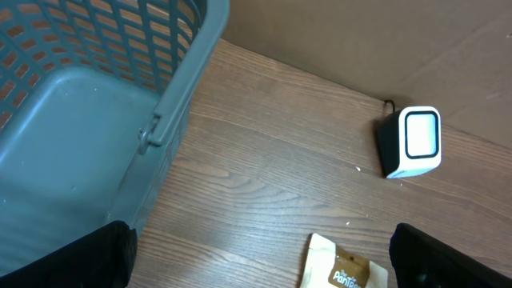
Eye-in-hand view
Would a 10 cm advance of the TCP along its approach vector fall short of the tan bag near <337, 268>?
Yes
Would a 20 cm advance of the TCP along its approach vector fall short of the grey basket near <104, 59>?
Yes
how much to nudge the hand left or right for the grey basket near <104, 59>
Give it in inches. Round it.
Approximately 9 in left.
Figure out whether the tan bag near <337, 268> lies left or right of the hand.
My answer: right.
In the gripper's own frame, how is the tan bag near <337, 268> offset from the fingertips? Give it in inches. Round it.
It's 5 in right, 12 in down and 9 in forward in the gripper's frame.
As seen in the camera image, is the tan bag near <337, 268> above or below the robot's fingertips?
In the camera image, the tan bag near <337, 268> is below the robot's fingertips.
